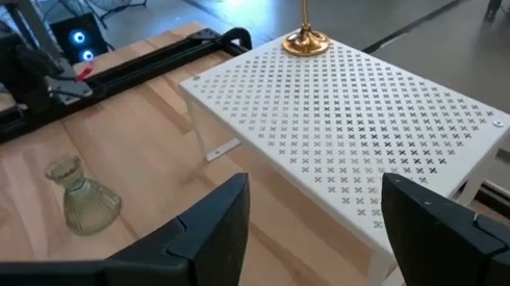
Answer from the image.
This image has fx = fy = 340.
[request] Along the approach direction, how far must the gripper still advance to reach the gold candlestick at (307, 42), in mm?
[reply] Something like 380 millimetres.
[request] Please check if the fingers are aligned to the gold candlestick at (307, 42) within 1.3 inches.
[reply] Yes
